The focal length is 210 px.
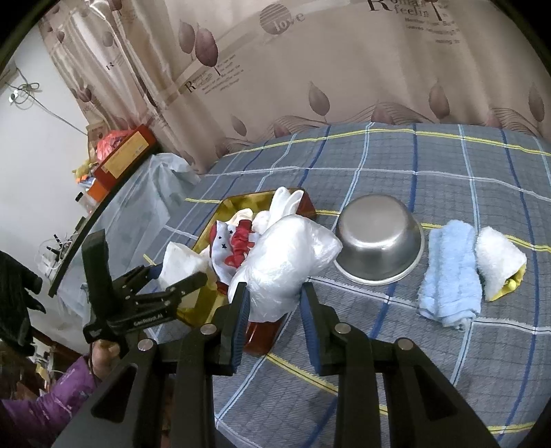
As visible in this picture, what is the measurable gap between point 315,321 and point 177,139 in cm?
73.7

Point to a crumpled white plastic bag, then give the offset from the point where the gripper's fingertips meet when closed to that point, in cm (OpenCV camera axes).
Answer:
[286, 262], offset (0.5, -2.1, -1.4)

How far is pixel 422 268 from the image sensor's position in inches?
7.62

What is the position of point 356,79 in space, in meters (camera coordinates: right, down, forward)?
(0.169, -0.318, 0.329)

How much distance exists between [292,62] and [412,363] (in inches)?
20.56

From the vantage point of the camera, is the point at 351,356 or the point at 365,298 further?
the point at 365,298

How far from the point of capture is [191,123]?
0.623 metres

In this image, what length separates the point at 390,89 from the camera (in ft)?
1.004

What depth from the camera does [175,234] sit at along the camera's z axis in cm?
51.2

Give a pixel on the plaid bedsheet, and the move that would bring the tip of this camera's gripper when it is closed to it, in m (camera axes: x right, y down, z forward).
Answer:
[448,179], offset (0.263, -0.119, 0.106)

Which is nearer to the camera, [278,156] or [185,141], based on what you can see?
[278,156]

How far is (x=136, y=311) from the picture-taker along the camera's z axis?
172mm

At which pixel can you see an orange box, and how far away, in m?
[127, 152], 0.766 m

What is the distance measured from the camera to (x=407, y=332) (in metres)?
0.162

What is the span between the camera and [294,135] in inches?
20.98

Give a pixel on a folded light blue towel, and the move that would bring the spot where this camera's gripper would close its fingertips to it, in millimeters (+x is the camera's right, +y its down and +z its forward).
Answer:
(451, 272), offset (163, 0, 14)

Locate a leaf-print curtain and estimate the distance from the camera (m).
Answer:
[344,69], 0.321 m

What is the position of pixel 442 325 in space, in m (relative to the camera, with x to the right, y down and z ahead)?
(0.165, 0.090, 0.145)

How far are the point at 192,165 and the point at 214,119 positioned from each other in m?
0.201

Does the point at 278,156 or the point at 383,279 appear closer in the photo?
the point at 383,279

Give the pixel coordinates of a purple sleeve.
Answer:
[69, 389]

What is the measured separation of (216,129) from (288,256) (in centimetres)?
69.3

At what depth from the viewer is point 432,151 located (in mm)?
275
